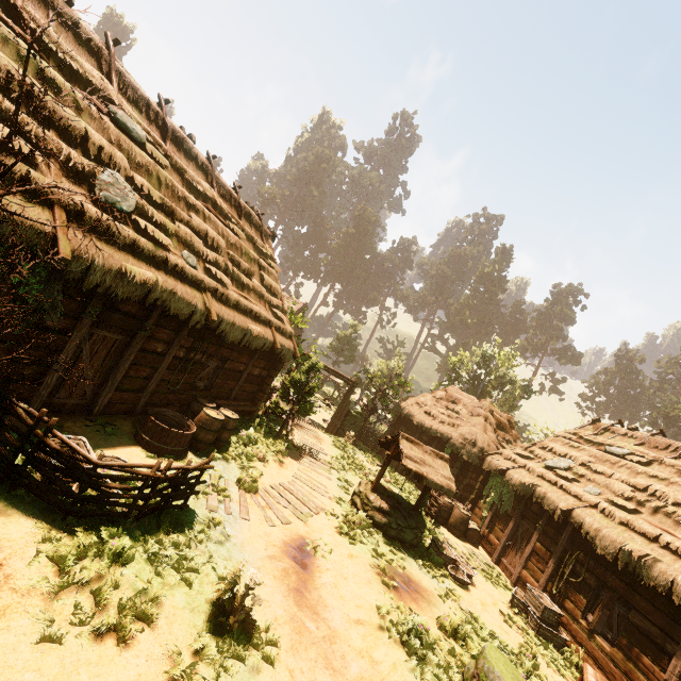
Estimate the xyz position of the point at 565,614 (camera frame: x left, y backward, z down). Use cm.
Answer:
(-680, -1029, 828)

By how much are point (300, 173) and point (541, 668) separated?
227 ft

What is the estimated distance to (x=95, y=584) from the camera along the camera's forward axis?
13.9 feet

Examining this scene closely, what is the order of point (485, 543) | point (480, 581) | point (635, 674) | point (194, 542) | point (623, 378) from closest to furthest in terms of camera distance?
point (194, 542), point (635, 674), point (480, 581), point (485, 543), point (623, 378)

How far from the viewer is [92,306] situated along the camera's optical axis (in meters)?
6.82

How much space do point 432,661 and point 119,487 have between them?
615 centimetres

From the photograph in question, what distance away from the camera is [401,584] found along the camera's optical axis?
27.0 feet

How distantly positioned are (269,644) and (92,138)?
9515mm

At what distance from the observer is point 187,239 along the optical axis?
9.26m

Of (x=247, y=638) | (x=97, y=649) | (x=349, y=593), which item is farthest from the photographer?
(x=349, y=593)

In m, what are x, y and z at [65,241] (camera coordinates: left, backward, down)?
(4.48, -5.54, -1.62)

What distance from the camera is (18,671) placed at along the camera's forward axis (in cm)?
327

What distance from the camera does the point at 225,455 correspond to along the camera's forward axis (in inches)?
383

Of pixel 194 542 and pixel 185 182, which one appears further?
pixel 185 182

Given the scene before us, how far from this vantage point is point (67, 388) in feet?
24.3

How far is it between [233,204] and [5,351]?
9349 mm

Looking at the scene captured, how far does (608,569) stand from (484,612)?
3.90 metres

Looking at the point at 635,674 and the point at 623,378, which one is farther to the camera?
the point at 623,378

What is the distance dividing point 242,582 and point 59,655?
9.01 ft

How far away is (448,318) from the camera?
63.2 m

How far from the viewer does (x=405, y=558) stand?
9.84 meters

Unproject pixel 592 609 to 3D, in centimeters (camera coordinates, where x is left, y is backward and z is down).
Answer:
(-719, -973, 768)

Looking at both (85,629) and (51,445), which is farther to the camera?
(51,445)
